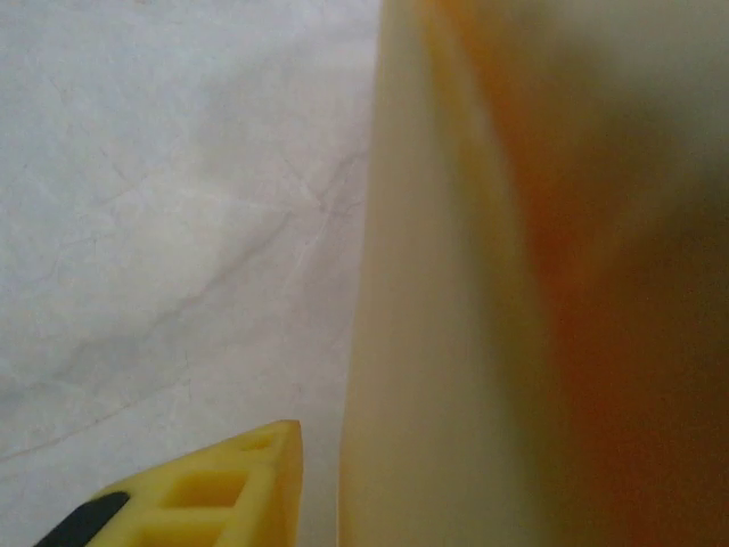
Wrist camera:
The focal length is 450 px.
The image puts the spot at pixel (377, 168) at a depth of 133 mm.
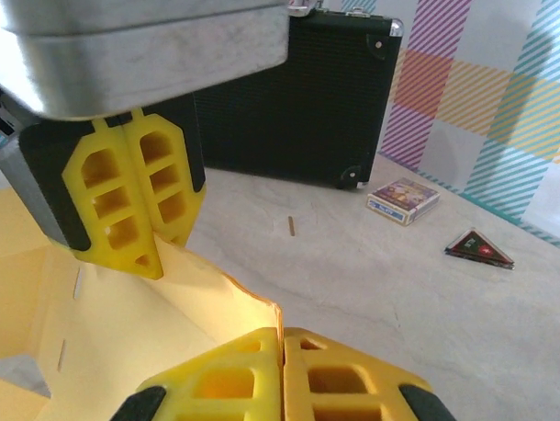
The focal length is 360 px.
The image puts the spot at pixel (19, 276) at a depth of 200 mm.
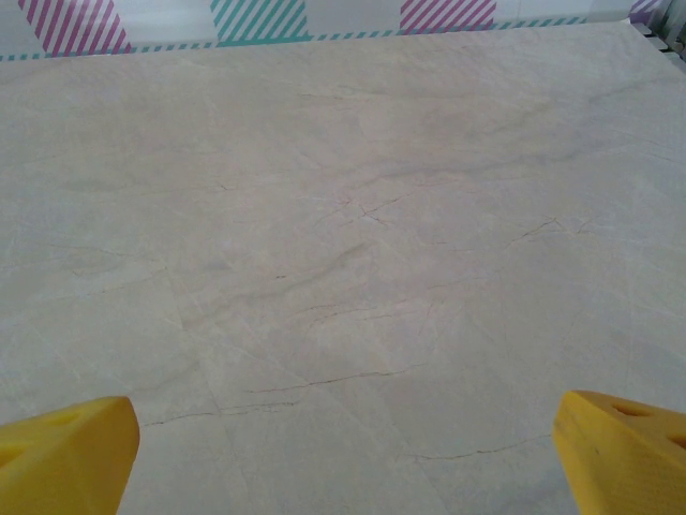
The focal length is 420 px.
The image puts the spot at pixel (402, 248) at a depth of 214 mm.
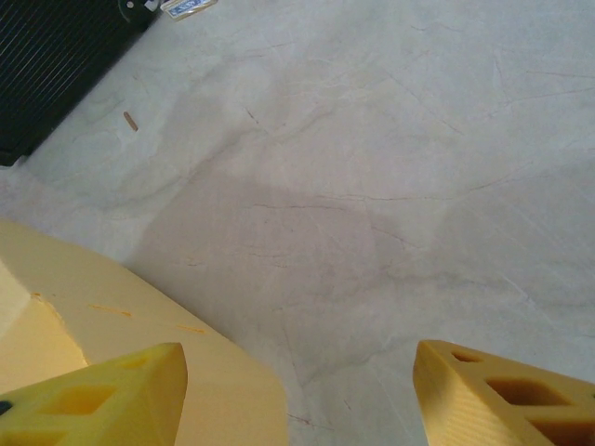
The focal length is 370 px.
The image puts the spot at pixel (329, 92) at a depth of 233 mm.
